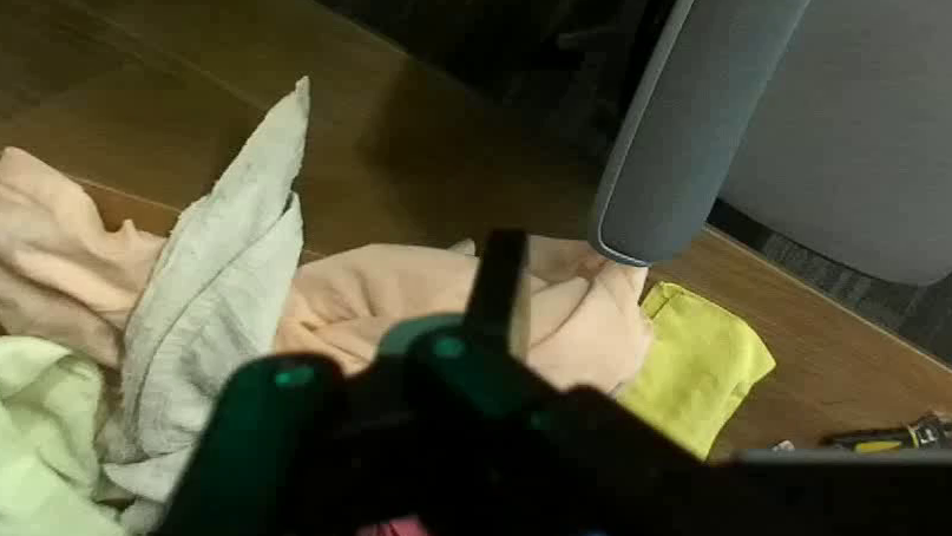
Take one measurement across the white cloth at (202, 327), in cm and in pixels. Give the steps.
True size ≈ 28.0 cm
Opposite edges: (124, 491), (309, 108)
Apparent size = sqrt((309 - 124)^2 + (491 - 108)^2) = 425 px
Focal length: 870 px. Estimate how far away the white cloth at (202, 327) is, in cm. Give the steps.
Distance from the camera = focal length * true size / apparent size = 870 * 28.0 / 425 = 57.3 cm
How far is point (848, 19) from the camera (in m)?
1.011
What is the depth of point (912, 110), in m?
1.050
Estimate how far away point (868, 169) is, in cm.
105.9
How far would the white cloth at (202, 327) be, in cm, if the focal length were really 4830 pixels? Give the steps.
Distance from the camera = focal length * true size / apparent size = 4830 * 28.0 / 425 = 318.2 cm
